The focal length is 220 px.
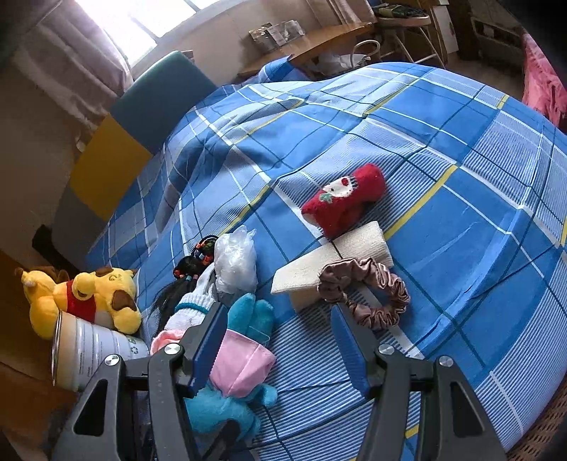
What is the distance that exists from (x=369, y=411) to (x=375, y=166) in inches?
8.71

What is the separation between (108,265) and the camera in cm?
52.7

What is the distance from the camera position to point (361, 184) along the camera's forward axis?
18.1 cm

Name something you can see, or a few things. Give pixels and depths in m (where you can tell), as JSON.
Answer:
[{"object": "white sock", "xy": [193, 306], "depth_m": 0.197}, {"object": "clear plastic bag", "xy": [235, 262]}, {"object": "yellow bear plush", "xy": [85, 298]}, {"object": "blue plaid cover", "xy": [460, 170]}, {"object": "brown scrunchie", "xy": [365, 294], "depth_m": 0.169}, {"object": "cream folded cloth", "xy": [332, 262]}]

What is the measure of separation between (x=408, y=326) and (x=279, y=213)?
0.188 metres

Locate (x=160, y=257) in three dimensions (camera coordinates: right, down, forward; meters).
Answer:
(-0.228, 0.019, 0.376)

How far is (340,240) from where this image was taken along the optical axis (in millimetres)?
180

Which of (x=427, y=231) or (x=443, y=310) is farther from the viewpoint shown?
(x=427, y=231)

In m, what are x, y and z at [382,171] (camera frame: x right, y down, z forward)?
(0.114, -0.084, 0.209)

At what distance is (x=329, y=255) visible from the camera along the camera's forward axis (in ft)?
0.576

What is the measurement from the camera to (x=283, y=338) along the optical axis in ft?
0.625

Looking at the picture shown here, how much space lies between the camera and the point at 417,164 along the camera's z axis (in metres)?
0.188

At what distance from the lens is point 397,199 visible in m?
0.189

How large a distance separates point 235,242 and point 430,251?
18.6 centimetres

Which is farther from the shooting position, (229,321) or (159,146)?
(159,146)

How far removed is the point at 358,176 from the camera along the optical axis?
0.608 ft

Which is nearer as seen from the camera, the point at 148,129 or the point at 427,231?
the point at 427,231

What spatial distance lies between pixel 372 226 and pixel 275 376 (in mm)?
158
